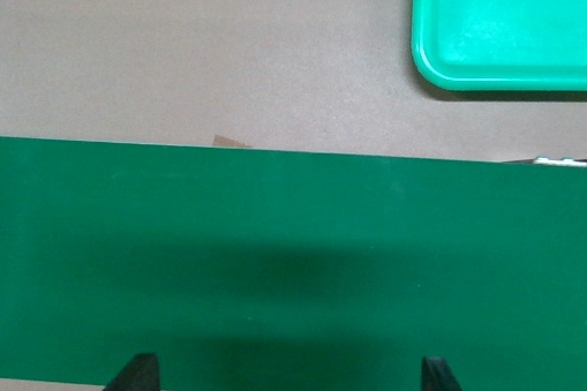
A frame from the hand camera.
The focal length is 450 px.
Input: If the image were rotated by four quarter turns, would the green tray at (559,8) sit on the left or right?
Output: right
Input: Which side of the frame, left or right, holds the green tray at (559,8)?
Output: right
